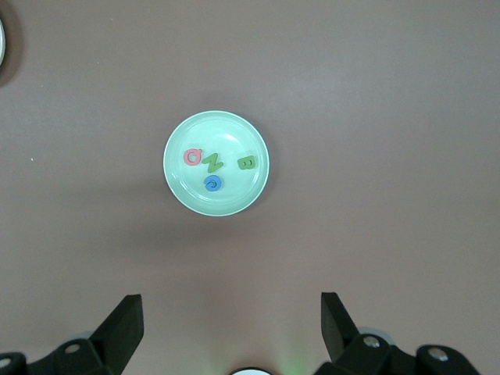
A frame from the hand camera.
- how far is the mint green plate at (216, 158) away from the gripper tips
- roughly 17.3 inches
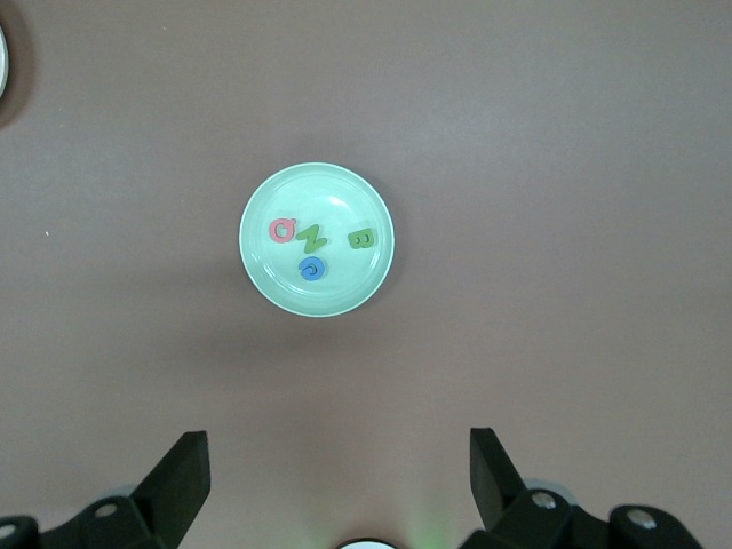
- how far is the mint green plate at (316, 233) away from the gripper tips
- roughly 17.3 inches
